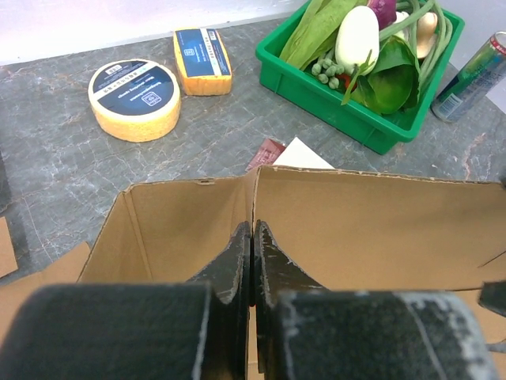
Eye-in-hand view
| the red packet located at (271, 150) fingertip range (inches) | 10.9 |
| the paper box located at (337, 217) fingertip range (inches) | 3.4 |
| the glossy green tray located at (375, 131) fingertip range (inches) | 12.8 |
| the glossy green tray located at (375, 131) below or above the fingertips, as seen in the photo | above |
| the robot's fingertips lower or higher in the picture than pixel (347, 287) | higher |
